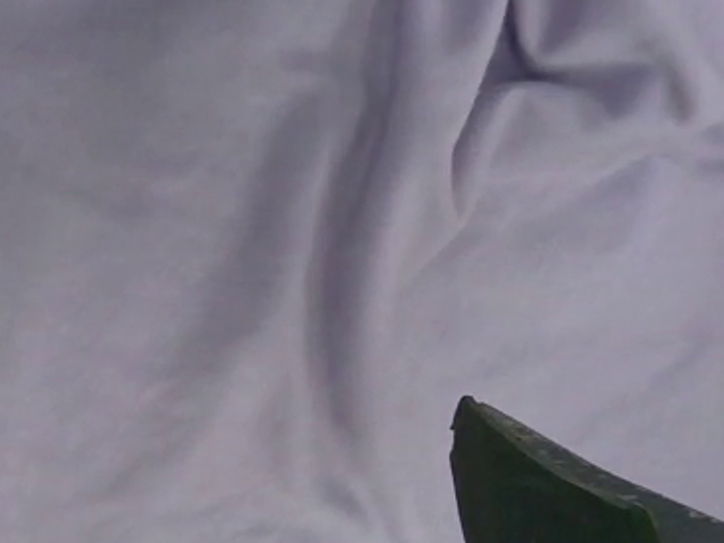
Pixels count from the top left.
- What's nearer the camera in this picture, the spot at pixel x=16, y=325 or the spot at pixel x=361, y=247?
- The spot at pixel x=16, y=325, by the look of it.
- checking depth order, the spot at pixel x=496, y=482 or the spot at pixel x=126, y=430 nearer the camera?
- The spot at pixel x=496, y=482 is closer.
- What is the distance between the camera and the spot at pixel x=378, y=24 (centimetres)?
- Looks like 20.8 centimetres.
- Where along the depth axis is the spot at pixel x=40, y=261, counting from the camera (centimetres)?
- Looks like 18.6 centimetres.
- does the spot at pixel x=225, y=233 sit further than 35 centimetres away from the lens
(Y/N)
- N.
